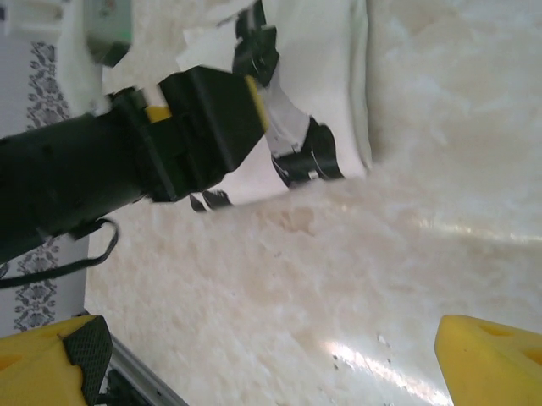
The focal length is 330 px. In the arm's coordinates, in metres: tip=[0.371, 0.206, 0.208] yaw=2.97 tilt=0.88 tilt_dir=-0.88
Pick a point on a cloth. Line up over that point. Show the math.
Cloth: at (301, 48)
Going straight down, the gripper lands at: (453, 270)
Error right in the picture ≈ -0.106 m
Error up in the picture ≈ 0.192 m
Picture right, in the arm's axes = (cos(yaw), sin(yaw)) = (cos(2.97), sin(2.97)) = (-0.985, 0.171)
Picture up, in the arm's axes = (-sin(yaw), cos(yaw)) = (-0.171, -0.985)
Move = error right × picture right + error up × picture up = -0.106 × (-0.985, 0.171) + 0.192 × (-0.171, -0.985) = (0.072, -0.207) m
New position = tip + move = (0.371, 0.206) + (0.072, -0.207) = (0.443, -0.001) m
Length of the move = √(0.072² + (-0.207)²) = 0.219 m
Lined up before moving (within 0.02 m)? 0.219 ≥ 0.02, so no
